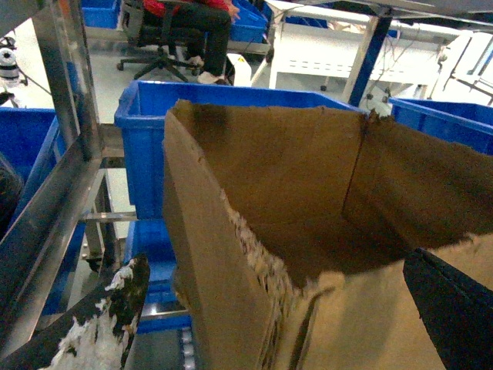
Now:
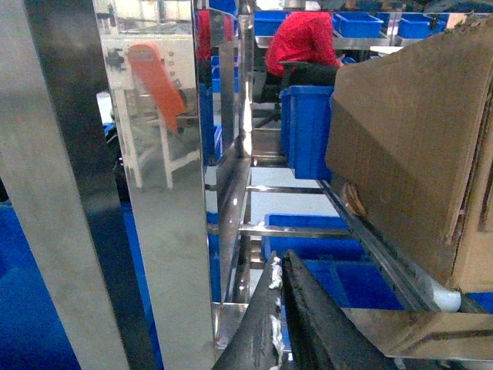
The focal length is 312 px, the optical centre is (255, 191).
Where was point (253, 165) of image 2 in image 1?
[104, 165]
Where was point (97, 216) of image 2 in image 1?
out of view
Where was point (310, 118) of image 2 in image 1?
[148, 154]
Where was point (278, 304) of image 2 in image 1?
on the gripper
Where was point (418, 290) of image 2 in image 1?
out of view
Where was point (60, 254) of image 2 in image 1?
out of view
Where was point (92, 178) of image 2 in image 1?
out of view
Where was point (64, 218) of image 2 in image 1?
out of view
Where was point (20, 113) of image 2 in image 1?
out of view
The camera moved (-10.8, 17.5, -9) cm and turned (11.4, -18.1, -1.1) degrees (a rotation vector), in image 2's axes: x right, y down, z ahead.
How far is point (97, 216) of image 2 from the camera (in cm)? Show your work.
In image 1: out of view, so can't triangulate
Estimated depth ≈ 17.6 cm
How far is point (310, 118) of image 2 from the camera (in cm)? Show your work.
In image 1: (148, 154)
Lens distortion: small
With the camera's turn undone = (148, 154) rotated by (-11.4, 18.1, 1.1) degrees = (251, 216)
Shift in y = 216 - 118 = 98 px
Pixels from centre = 216 - 191 = 25 px
Depth = (focal length · move down - pixels from centre · move ahead) / shift = (312 · 17.5 - 25 · (-9)) / 98 = (5460 - (-225)) / 98 = 5685 / 98 = 58.0 cm
